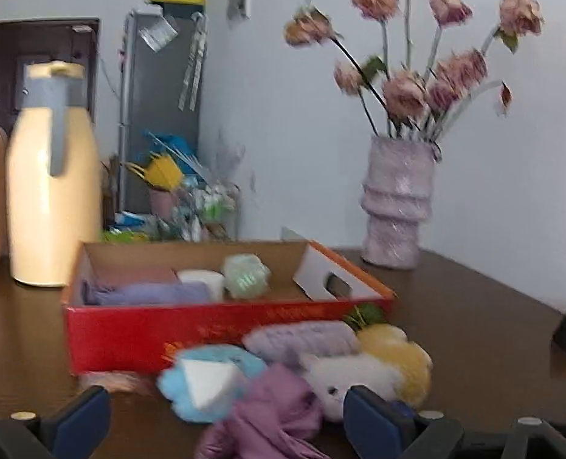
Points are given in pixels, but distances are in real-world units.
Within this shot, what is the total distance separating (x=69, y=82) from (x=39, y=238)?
218 mm

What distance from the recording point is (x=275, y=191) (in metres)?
1.939

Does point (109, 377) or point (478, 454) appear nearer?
point (478, 454)

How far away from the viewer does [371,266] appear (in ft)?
2.694

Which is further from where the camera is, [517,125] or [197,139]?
[197,139]

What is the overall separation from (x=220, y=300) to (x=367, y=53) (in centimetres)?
99.0

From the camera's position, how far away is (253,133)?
2177 millimetres

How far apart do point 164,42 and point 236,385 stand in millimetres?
3115

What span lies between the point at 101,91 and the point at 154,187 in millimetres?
2177

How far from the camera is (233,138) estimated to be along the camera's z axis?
2.465 meters

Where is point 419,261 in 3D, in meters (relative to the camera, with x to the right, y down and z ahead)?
(0.277, 0.061, 0.893)

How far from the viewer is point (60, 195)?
545 mm

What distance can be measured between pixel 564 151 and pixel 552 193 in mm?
80

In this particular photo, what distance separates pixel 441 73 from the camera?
68.1 cm

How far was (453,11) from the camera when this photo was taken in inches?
23.11

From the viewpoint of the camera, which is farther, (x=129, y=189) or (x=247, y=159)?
(x=129, y=189)

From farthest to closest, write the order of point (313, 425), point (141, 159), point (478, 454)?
1. point (141, 159)
2. point (313, 425)
3. point (478, 454)

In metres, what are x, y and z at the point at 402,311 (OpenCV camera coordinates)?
(0.169, 0.112, 0.616)

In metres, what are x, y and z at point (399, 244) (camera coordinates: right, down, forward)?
(0.215, 0.025, 0.818)

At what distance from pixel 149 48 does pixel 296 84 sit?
1694 millimetres

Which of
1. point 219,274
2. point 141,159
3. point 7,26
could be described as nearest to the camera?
point 219,274

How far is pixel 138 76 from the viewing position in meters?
2.966

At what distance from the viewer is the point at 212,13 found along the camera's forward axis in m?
2.841
